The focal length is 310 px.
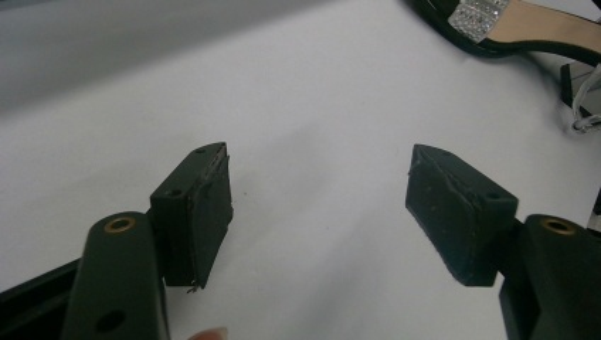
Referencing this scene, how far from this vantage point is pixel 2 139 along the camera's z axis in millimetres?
104

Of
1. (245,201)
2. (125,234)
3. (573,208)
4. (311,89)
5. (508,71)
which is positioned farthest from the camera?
(508,71)

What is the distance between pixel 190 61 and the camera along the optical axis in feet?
0.468

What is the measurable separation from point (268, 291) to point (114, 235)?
6.9cm

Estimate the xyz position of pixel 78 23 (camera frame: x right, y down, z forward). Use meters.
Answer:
(-0.094, -0.062, 0.129)

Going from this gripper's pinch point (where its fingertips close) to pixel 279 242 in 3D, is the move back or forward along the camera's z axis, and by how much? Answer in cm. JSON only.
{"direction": "forward", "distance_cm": 2.1}

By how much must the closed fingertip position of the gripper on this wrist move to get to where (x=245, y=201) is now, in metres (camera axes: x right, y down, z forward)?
(-0.028, 0.018, 0.022)

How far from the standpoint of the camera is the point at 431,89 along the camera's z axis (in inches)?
8.11

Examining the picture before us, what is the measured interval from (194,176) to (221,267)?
5.1 cm

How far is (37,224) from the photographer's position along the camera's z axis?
10.0 cm

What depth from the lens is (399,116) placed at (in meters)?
0.184

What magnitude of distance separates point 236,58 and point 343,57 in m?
0.066

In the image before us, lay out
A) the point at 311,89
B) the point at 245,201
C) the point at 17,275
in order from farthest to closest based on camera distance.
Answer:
1. the point at 311,89
2. the point at 245,201
3. the point at 17,275

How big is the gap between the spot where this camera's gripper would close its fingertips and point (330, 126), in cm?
5.8

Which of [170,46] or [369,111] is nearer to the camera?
[170,46]

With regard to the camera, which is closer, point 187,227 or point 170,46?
point 187,227

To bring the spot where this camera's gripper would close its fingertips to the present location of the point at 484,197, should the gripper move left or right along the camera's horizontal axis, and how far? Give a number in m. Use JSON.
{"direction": "right", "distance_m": 0.038}

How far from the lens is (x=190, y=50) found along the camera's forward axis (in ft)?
0.475

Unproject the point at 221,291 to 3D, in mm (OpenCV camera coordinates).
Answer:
(-29, 45, 114)

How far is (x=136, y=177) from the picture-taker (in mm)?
116

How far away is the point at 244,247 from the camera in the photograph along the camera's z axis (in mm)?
123

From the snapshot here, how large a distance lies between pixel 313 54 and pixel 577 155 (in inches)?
9.52

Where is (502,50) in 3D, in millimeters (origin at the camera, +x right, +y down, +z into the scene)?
(159, -95, 240)

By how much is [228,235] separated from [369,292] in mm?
67

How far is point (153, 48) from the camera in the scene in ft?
0.452

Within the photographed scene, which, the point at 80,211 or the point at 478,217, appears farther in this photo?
the point at 80,211

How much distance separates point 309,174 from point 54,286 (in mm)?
102
